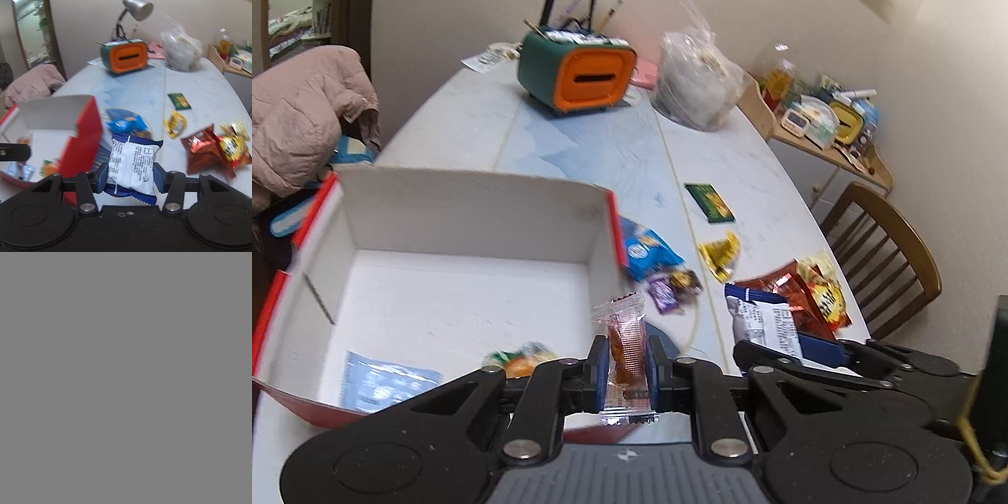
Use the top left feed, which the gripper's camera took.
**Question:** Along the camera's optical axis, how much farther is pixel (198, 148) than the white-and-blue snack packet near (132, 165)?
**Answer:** ~4.3 inches

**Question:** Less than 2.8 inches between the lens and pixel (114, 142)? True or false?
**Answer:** false

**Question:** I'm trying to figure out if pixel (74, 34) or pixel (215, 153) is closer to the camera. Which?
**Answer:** pixel (215, 153)

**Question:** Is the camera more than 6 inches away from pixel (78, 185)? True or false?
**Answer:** false

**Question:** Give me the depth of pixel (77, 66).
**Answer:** ~46.9 inches

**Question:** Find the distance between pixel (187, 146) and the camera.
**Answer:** ~11.1 inches

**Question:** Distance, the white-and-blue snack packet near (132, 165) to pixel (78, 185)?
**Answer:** ~2.8 inches

